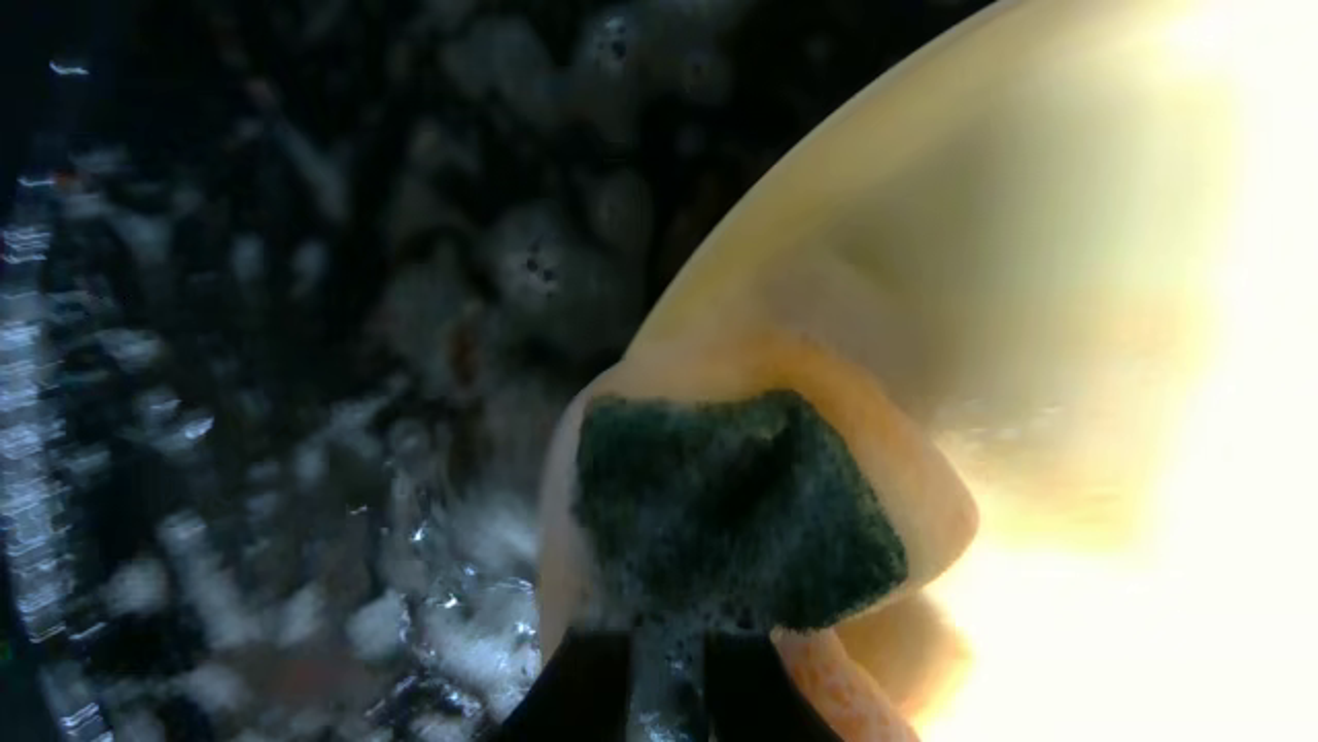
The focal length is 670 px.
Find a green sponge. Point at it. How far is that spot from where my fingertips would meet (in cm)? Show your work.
Where the fingertips would meet: pixel (657, 609), depth: about 9.5 cm
Green sponge: pixel (730, 514), depth: about 8.1 cm
Forward = object depth - fingertip depth = 8.1 - 9.5 = -1.4 cm
Right of the fingertips: about 0.9 cm
Down from the fingertips: about -1.7 cm
Distance = sqrt(forward^2 + right^2 + down^2) = sqrt((-1.4)^2 + 0.9^2 + (-1.7)^2) = 2.4 cm
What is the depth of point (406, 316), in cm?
9.7
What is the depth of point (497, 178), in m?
0.09
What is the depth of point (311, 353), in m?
0.10
